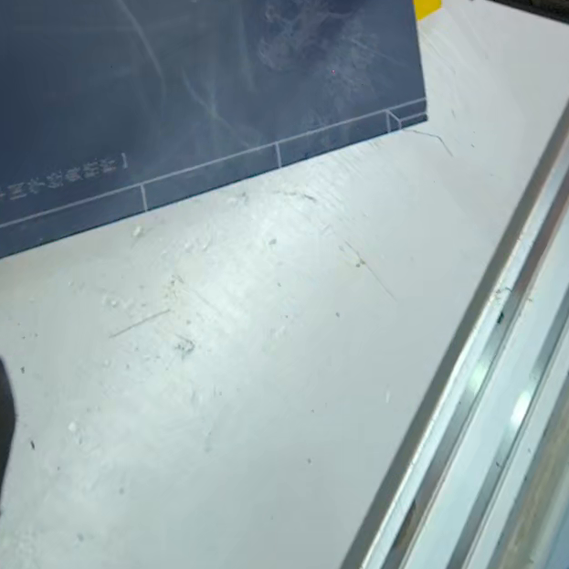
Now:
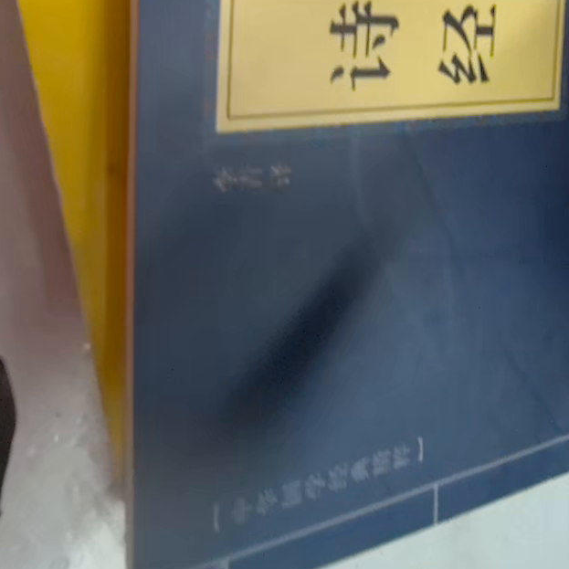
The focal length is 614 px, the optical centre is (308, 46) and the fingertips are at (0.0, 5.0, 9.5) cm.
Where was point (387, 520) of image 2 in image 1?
[105, 207]
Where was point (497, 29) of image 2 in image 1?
out of view
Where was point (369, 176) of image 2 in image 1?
out of view
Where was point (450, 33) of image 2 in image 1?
out of view
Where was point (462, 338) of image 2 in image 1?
[149, 82]
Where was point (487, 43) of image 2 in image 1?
out of view
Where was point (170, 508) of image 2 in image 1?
out of view
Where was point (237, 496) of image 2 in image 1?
out of view
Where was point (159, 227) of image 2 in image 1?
out of view
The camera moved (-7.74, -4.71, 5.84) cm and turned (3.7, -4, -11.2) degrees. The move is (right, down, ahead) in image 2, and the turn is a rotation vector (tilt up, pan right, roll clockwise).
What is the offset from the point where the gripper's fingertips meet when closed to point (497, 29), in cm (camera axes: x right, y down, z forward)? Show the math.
Same point in image 1: out of view, so can't triangulate
Depth by eye ≈ 14.5 cm
Right of the camera = (x - centre x) · depth / focal length = (497 - 308) · 14.5 / 614 = 4.5 cm
Down from the camera = (y - centre y) · depth / focal length = (29 - 46) · 14.5 / 614 = -0.4 cm
From the fingertips = (right, down, depth) - fingertips = (4.5, -0.4, 14.5) - (0.0, 5.0, 9.5) = (4.5, -5.4, 5.0) cm
Between the fingers? no
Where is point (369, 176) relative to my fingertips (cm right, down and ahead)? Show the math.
Same point in image 1: out of view, so can't triangulate
Depth by eye ≈ 13.2 cm
Right of the camera ≈ 1.3 cm
Down from the camera ≈ 2.6 cm
From the fingertips = (right, down, depth) - fingertips = (1.3, 2.6, 13.2) - (0.0, 5.0, 9.5) = (1.3, -2.4, 3.7) cm
Between the fingers? no
